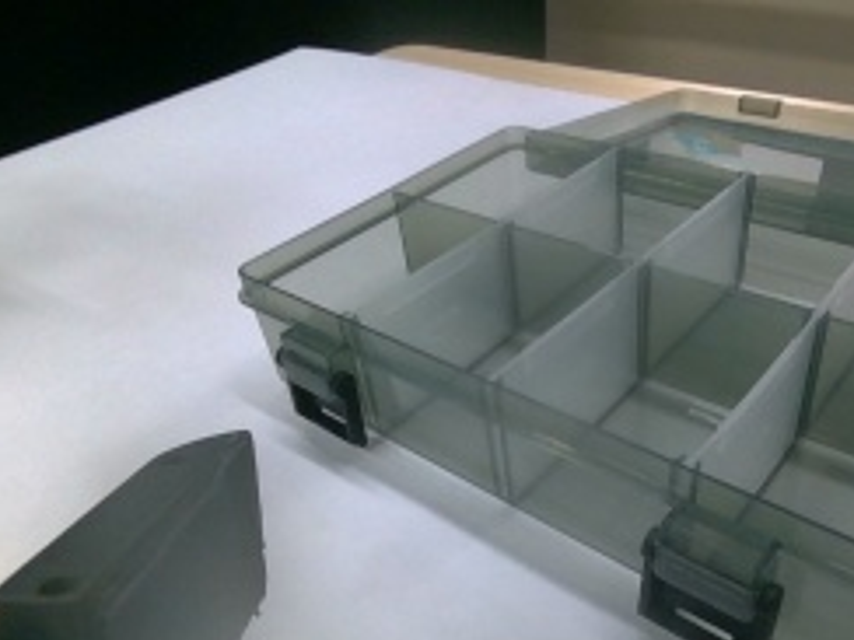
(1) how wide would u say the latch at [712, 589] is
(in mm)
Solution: About 27 mm.
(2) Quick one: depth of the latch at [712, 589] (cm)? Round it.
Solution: About 14 cm.
